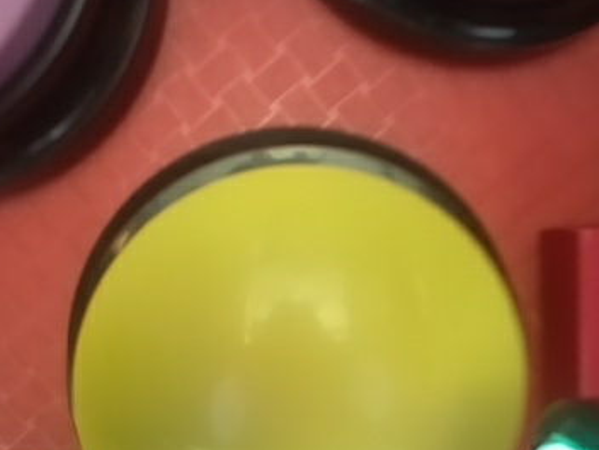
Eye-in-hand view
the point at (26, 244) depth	0.115 metres
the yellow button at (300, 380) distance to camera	0.081 metres
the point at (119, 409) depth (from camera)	0.082 metres
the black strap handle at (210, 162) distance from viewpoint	not found
